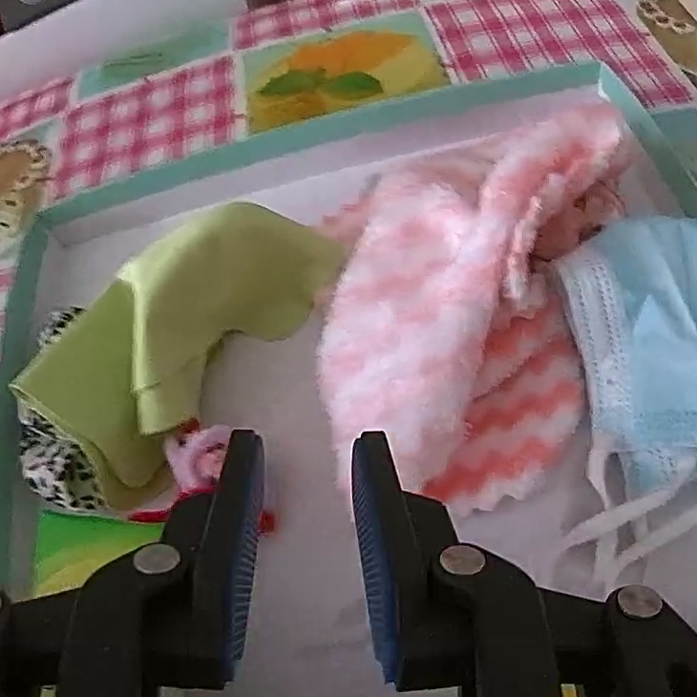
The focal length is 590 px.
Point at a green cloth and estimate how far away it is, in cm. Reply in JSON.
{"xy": [122, 377], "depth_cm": 20.5}
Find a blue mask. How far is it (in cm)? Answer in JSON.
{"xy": [663, 299], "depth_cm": 15.7}
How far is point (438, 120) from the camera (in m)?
0.256
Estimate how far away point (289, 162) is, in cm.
26.8
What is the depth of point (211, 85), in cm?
34.0
